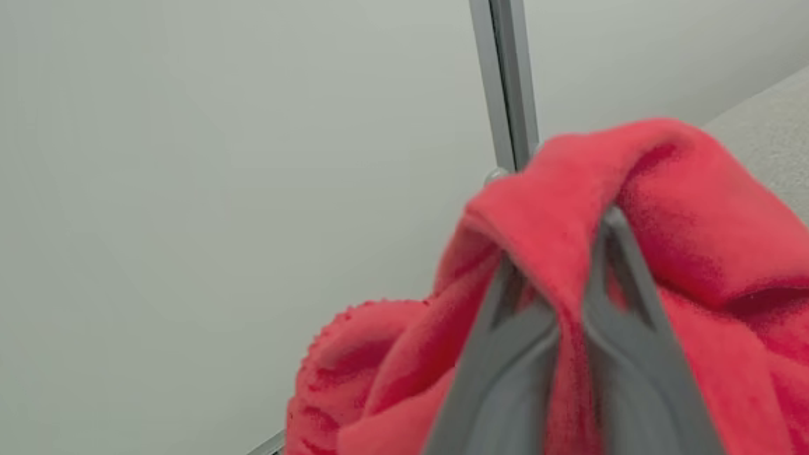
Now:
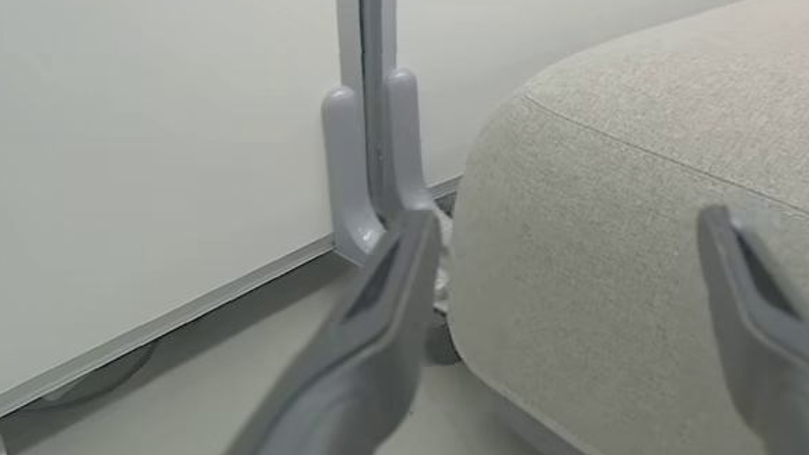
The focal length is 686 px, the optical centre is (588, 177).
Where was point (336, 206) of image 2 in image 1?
hidden
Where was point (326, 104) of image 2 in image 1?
[488, 181]
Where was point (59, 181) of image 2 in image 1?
[311, 277]
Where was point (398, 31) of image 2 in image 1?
[538, 114]
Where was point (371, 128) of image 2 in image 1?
hidden
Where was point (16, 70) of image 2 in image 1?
[277, 208]
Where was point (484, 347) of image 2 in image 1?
hidden
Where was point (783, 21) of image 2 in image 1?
out of view
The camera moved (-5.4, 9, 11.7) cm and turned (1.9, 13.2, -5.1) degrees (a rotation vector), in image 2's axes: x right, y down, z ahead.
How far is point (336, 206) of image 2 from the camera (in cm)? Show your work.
Match in image 1: hidden, so can't triangulate
Depth ≈ 73.2 cm
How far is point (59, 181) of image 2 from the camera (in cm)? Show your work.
Match in image 1: (311, 277)
Lens distortion: too large to triangulate
Depth ≈ 49.8 cm
